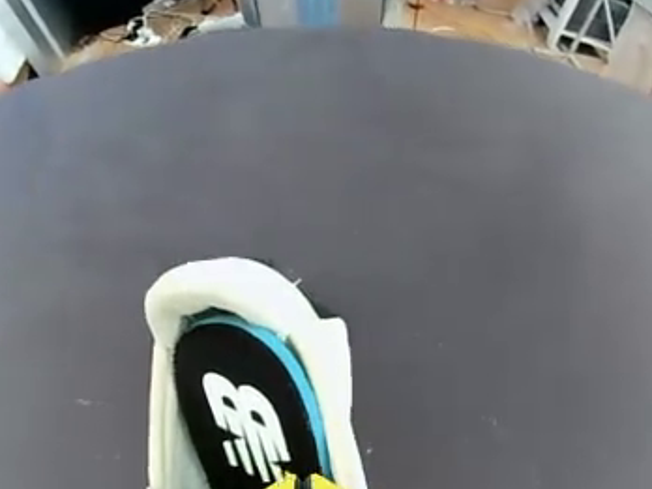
Question: Estimate depth: point (105, 474). Tell me briefly.
Answer: 18.9 cm.

Question: Please compute the straight-line distance between point (373, 197) and point (632, 218). Tell me briefly.
Answer: Somewhere around 23.2 cm.

Question: Point (574, 325) from point (561, 105), distance? Answer in a sentence.
Answer: My estimate is 21.5 cm.

Question: Tell me which of point (632, 218) and point (156, 90) is more distant from the lens. Answer in a sentence.
Answer: Point (156, 90), it's more distant.

